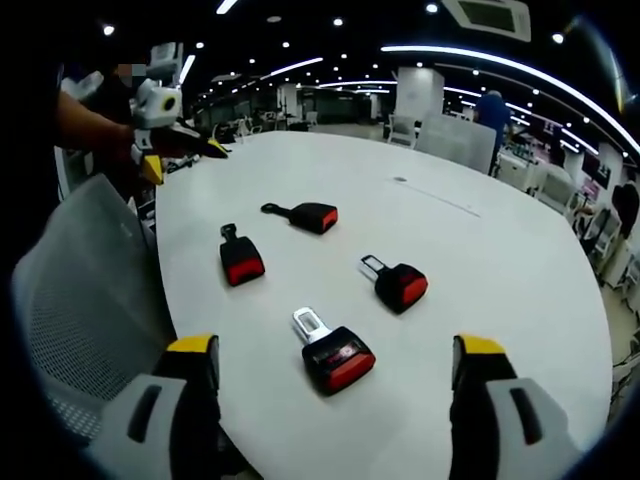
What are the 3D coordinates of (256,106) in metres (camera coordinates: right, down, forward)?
(-2.119, -4.176, 5.086)

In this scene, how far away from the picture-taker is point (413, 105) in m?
4.195

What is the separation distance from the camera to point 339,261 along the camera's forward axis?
0.280 meters

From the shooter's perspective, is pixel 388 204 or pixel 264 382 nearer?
pixel 264 382

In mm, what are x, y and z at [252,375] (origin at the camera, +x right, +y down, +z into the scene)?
(-66, 115, 154)

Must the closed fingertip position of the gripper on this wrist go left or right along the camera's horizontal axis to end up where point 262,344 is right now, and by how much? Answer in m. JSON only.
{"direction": "left", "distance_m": 0.066}

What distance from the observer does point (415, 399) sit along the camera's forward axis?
0.438 feet

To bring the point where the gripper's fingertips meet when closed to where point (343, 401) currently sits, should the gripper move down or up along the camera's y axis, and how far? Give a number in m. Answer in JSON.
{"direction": "down", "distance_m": 0.065}

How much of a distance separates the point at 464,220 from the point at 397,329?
1.064 feet

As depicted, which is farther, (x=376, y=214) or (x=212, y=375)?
(x=376, y=214)

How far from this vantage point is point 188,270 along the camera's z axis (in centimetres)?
25.8

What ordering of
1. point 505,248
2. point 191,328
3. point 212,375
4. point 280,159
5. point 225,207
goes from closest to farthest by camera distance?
point 212,375 < point 191,328 < point 505,248 < point 225,207 < point 280,159

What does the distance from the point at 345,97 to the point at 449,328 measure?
684.8 centimetres

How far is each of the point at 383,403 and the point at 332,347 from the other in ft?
0.223

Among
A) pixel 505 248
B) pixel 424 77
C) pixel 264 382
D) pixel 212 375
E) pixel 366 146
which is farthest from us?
pixel 424 77

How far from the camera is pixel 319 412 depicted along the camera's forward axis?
0.130 metres

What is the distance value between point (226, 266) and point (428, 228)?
1.083 ft

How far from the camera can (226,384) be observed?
0.467ft

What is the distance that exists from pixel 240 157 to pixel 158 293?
0.770 m

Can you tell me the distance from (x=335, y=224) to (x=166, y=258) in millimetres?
298

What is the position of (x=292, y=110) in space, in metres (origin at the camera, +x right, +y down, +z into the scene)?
(-1.029, -4.013, 5.296)

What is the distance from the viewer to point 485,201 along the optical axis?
0.490 metres

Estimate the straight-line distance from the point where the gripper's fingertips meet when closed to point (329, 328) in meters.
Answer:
0.075

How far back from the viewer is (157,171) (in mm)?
181

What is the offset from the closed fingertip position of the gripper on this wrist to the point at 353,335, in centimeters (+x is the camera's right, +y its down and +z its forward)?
(1.8, 1.4, 4.0)

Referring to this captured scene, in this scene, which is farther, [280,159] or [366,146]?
[366,146]

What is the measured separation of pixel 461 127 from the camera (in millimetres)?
829
